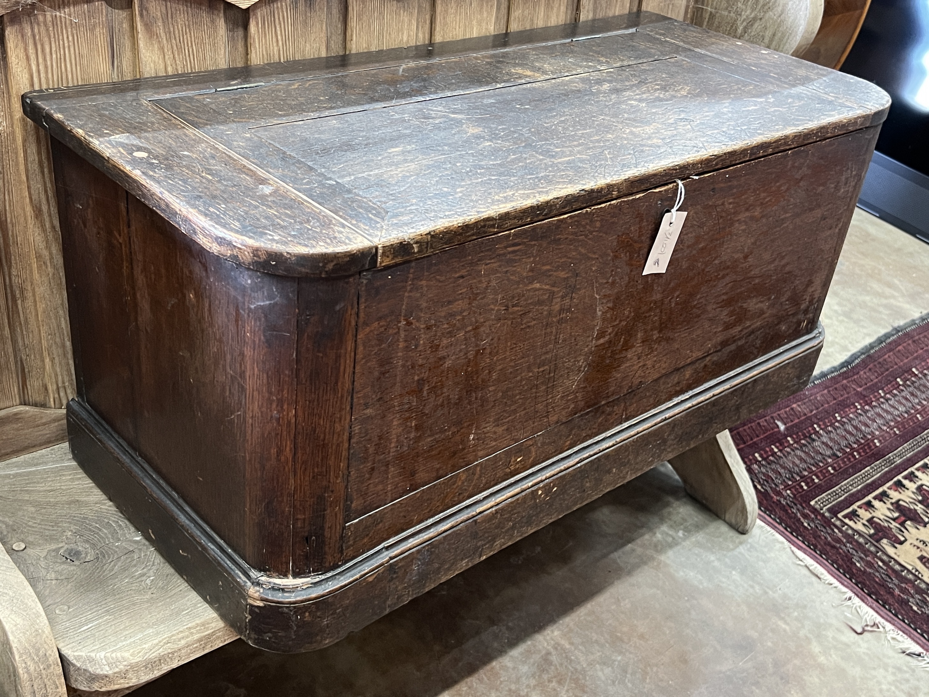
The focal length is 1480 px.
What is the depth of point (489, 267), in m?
1.468
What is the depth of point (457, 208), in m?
1.424
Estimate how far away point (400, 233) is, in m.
1.369
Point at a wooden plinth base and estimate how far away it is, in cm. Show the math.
Location: (441, 533)
Opposite edges: (179, 567), (804, 383)
Size in pixels = √((804 − 179)² + (567 − 383)²) = 652 px
Physical size ≈ 71.8 cm
Depth = focal length × physical size / size in pixels = 1480 × 71.8 / 652 = 163.0 cm
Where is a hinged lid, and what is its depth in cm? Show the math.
Location: (446, 137)
Opposite edges: (56, 137), (881, 91)
Size in pixels = √((881 − 56)² + (137 − 91)²) = 826 px
Physical size ≈ 87.9 cm
Depth = focal length × physical size / size in pixels = 1480 × 87.9 / 826 = 157.5 cm
